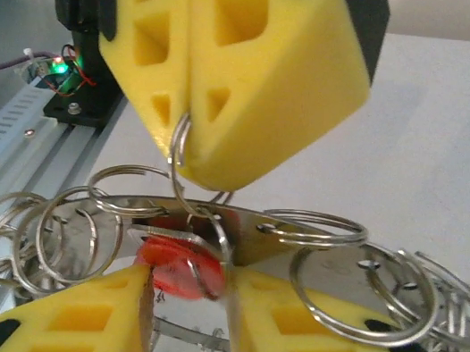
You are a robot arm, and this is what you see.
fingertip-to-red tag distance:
1 centimetre
